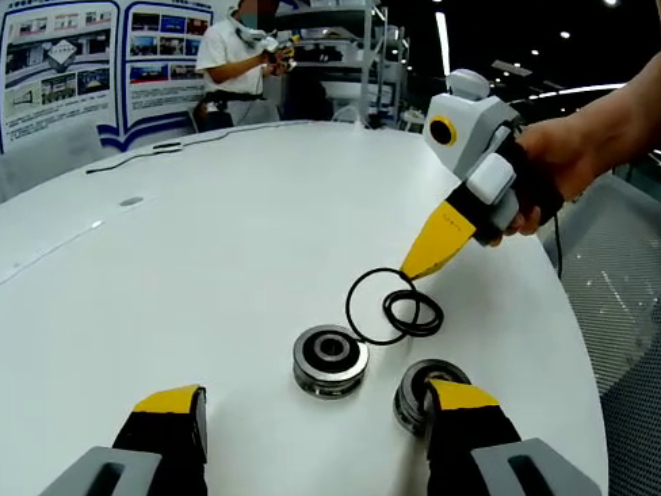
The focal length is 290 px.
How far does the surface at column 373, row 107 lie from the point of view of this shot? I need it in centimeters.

271.2 cm

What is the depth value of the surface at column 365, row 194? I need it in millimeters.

438 mm

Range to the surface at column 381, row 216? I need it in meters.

0.367 m

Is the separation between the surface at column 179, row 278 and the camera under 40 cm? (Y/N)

Y

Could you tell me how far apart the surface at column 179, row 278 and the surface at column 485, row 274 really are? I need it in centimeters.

29.1 cm

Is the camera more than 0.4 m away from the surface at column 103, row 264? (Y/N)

N

